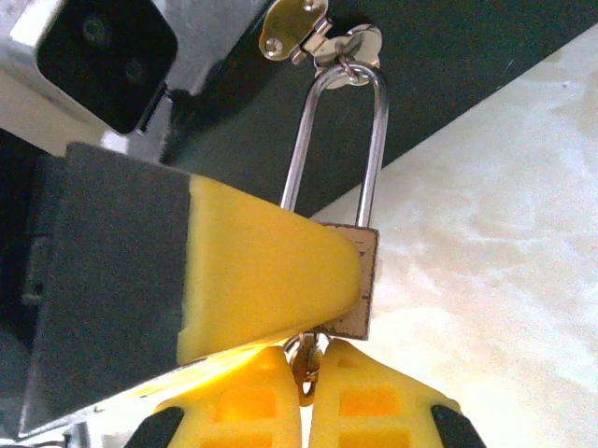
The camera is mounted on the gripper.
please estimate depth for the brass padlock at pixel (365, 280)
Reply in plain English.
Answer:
Looking through the camera, the brass padlock at pixel (365, 280) is about 3.3 in away.
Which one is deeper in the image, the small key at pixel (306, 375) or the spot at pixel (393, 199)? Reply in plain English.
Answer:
Of the two, the spot at pixel (393, 199) and the small key at pixel (306, 375), the farther is the spot at pixel (393, 199).
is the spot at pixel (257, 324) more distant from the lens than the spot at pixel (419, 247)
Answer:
No.
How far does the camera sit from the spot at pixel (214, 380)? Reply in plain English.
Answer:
The range from the camera to the spot at pixel (214, 380) is 2.9 in.
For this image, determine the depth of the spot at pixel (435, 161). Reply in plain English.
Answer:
The picture puts the spot at pixel (435, 161) at a depth of 5.7 in.
